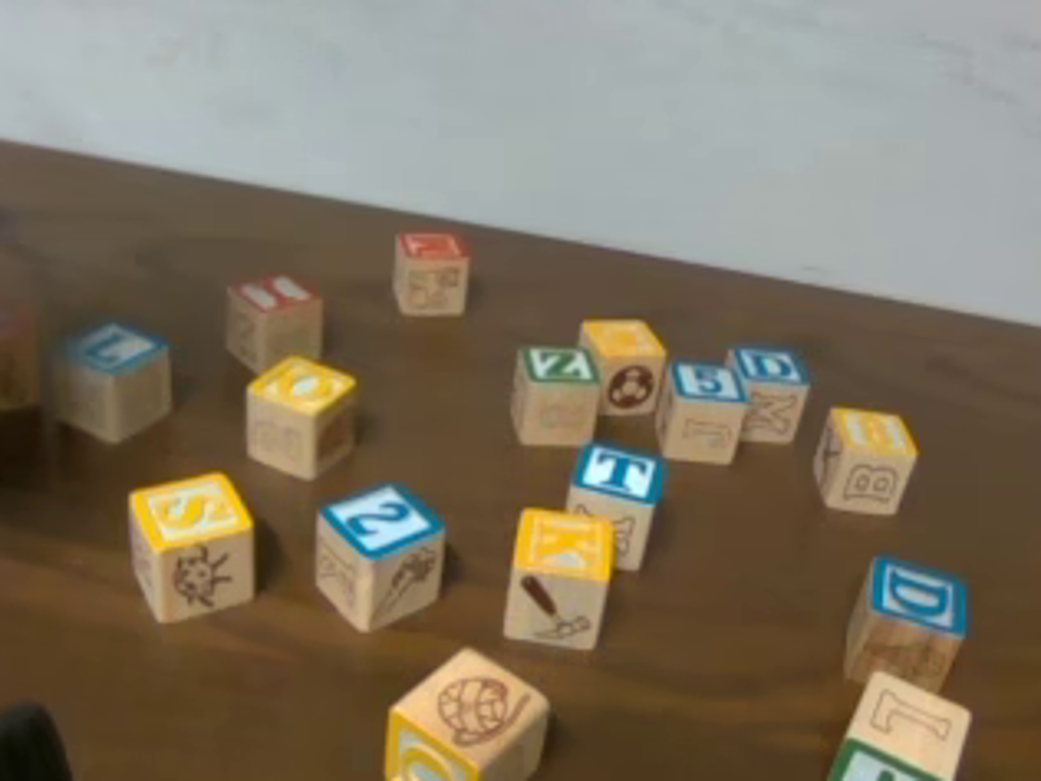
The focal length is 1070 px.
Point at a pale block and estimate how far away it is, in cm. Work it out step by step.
Position in the image: (189, 519)
Edge pixels: (178, 483), (210, 611)
Size in pixels = sqrt((210 - 178)**2 + (611 - 483)**2) = 132 px
Physical size ~ 4.0 cm
Distance from the camera = focal length * physical size / size in pixels = 1070 * 4.0 / 132 = 32.4 cm
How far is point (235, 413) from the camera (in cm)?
42.2
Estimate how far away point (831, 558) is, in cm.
40.6
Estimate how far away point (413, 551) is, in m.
0.327
